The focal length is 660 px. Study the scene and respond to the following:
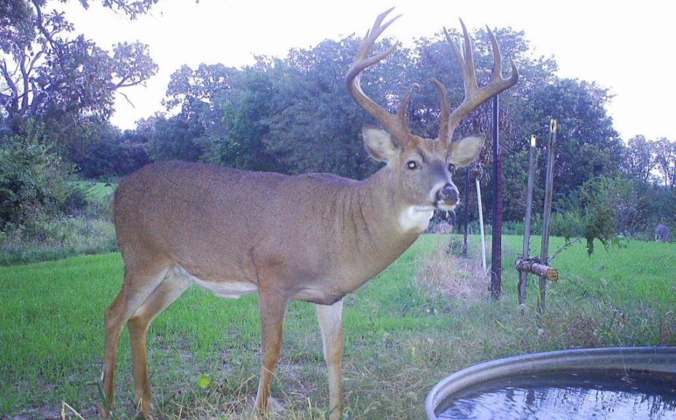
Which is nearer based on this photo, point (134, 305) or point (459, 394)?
point (459, 394)

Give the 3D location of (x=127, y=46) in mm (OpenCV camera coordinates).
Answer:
(-7572, -5882, 23641)

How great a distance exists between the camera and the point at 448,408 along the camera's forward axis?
3.10 meters

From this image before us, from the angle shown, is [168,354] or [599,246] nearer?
[168,354]

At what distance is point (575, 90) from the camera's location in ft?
80.0

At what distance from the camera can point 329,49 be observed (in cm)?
2591

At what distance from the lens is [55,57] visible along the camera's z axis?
1934 cm

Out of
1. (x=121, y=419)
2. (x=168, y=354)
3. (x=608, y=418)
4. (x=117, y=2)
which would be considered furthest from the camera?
(x=117, y=2)

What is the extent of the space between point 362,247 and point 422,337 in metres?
2.12

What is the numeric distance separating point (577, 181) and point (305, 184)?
18248 millimetres

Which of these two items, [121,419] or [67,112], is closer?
[121,419]

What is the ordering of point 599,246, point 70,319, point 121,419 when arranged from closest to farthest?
point 121,419 → point 70,319 → point 599,246

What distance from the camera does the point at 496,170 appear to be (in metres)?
7.66

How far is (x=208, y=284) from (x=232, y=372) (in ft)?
2.63

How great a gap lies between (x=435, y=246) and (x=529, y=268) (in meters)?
4.96

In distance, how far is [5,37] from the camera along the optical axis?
16984 millimetres

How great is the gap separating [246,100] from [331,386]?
24.6m

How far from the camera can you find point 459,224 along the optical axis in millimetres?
21094

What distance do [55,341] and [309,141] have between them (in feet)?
58.8

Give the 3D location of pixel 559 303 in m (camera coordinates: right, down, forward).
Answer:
(2.16, 0.91, 6.40)

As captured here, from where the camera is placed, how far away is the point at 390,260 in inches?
168

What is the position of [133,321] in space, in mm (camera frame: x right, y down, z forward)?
(-1483, 805, 4762)

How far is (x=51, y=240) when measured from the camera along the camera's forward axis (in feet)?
43.5
